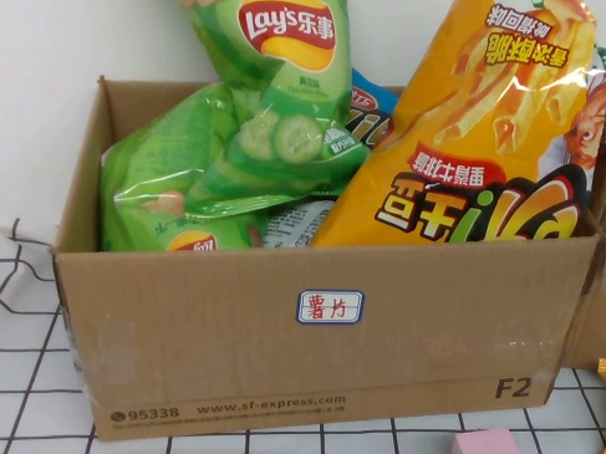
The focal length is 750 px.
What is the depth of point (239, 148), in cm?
43.2
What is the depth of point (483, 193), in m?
0.465
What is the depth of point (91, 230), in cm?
45.9
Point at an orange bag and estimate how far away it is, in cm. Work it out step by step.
Location: (513, 106)
Edges: (406, 92), (587, 198)
Apparent span = sqrt((587 - 406)^2 + (198 - 92)^2) = 210 px
True span ≈ 13.4 cm
Depth = focal length * true span / apparent span = 750 * 13.4 / 210 = 47.9 cm
